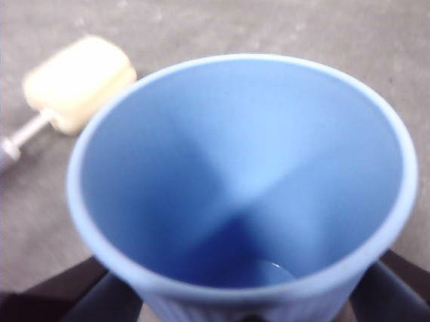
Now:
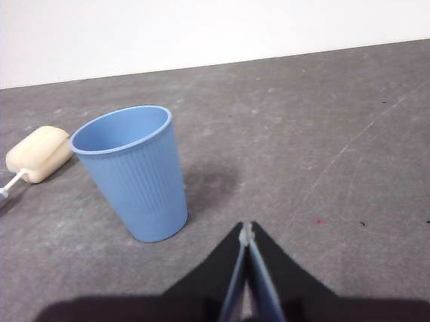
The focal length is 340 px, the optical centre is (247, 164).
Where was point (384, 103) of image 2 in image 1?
out of view
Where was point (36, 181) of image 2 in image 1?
[69, 132]
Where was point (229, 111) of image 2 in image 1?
[388, 70]
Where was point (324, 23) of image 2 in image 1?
out of view
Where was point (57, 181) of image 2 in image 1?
hidden
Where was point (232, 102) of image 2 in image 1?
[392, 52]
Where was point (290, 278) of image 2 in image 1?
on the gripper
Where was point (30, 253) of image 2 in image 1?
hidden
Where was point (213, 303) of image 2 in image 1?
on the gripper
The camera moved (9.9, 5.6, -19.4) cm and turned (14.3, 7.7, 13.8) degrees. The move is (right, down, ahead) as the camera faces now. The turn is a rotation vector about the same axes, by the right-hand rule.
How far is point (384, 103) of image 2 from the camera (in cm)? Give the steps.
Match in image 1: out of view, so can't triangulate
Depth by eye: about 47.0 cm
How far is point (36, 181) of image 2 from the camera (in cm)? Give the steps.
Match in image 1: (69, 132)
Lens distortion: small
With the camera's turn undone = (69, 132) rotated by (-14.3, -7.7, -13.8) degrees = (9, 272)
Shift in y = 272 - 181 = 91 px
Pixels from centre = 272 - 164 = 108 px
Depth = (focal length * move down - pixels from centre * move ahead) / shift = (340 * 5.6 - 108 * (-19.4)) / 91 = (1904 - (-2095.2)) / 91 = 3999.2 / 91 = 43.9 cm
